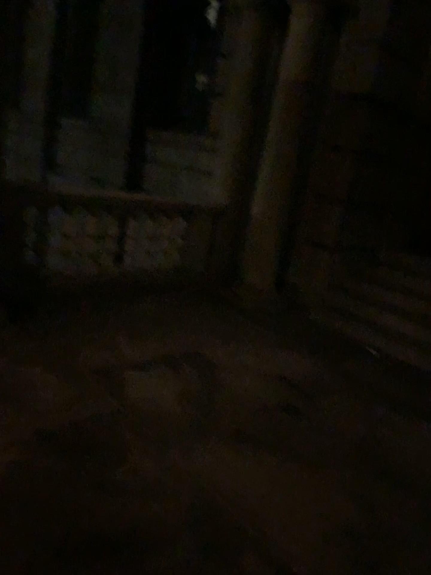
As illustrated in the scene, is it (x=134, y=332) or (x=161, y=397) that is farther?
(x=134, y=332)

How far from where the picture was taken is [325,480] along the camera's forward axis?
2.44 meters

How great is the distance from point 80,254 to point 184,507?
2905 millimetres

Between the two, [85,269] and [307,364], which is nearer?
[307,364]

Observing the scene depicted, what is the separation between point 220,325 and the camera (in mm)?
4480

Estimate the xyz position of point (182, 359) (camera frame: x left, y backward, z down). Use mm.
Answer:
(249, -3600, 592)

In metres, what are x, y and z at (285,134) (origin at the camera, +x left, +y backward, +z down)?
(-0.71, -4.78, -1.47)

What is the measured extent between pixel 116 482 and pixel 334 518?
1.01m

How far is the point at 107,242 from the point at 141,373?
1.77 m

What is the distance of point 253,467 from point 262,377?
112 centimetres

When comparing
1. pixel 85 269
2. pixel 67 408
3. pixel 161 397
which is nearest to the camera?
pixel 67 408

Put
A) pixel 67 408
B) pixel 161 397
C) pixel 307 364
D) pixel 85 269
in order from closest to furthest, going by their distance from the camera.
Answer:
pixel 67 408, pixel 161 397, pixel 307 364, pixel 85 269

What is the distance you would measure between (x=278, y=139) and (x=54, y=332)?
2862 millimetres

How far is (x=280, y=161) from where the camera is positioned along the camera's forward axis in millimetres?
4809

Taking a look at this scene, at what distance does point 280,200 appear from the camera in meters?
4.89

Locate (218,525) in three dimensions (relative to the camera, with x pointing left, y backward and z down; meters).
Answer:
(-0.01, -2.01, 1.03)

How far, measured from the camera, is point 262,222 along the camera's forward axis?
498 centimetres

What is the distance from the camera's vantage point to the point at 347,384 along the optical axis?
3.65m

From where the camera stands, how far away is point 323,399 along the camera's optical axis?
10.9ft

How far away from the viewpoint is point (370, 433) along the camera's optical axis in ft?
9.84

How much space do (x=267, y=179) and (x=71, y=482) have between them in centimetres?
358

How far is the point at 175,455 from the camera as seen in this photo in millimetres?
2428
